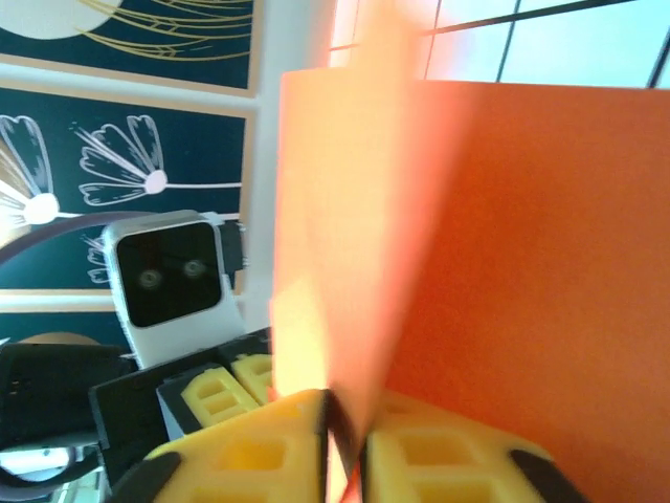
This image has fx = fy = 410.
**Question:** Of the point at (187, 422) and the point at (515, 446), which one is farther from the camera?
a. the point at (187, 422) b. the point at (515, 446)
**Answer:** a. the point at (187, 422)

**Question:** Of the point at (39, 377) and the point at (245, 453), which one is farther from the camera?
a. the point at (245, 453) b. the point at (39, 377)
**Answer:** b. the point at (39, 377)

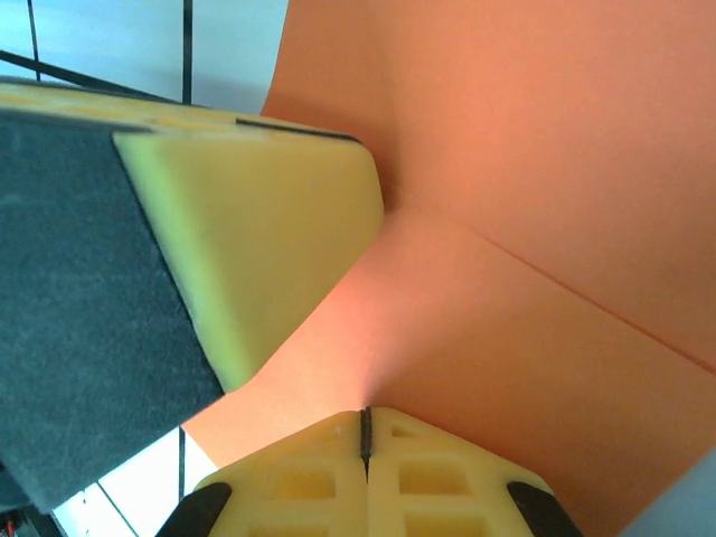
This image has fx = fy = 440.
**Question:** Of the point at (289, 350) and the point at (527, 405), which one is farther from the camera?
a. the point at (289, 350) b. the point at (527, 405)
**Answer:** a. the point at (289, 350)

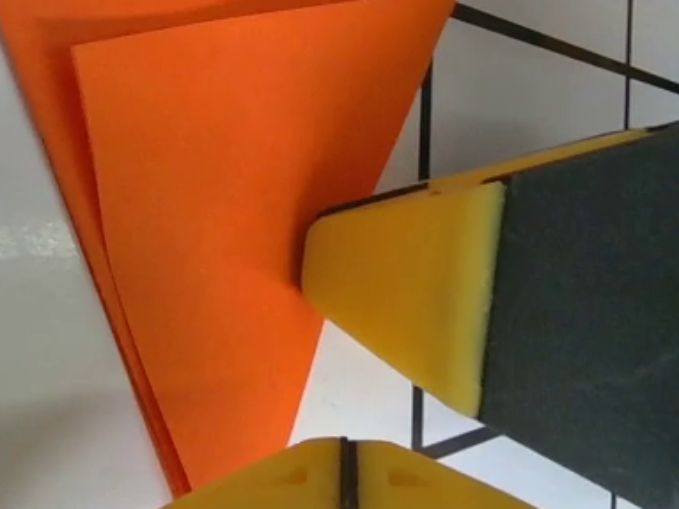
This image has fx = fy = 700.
**Question:** Of the point at (261, 192) and the point at (614, 341), which one is farther from the camera?
a. the point at (614, 341) b. the point at (261, 192)
**Answer:** b. the point at (261, 192)

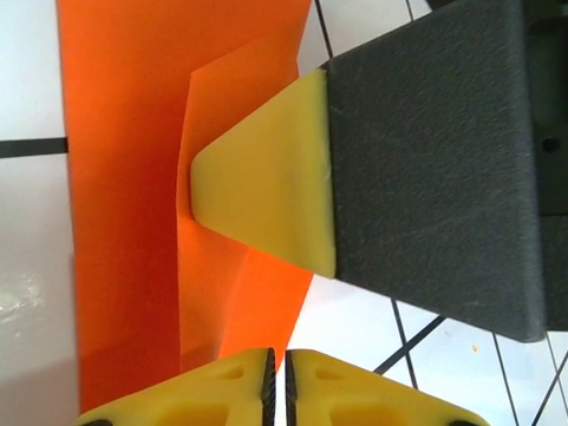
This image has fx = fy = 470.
**Question:** Of the point at (338, 132) and the point at (47, 333), which one is farther from the camera?
a. the point at (47, 333) b. the point at (338, 132)
**Answer:** a. the point at (47, 333)

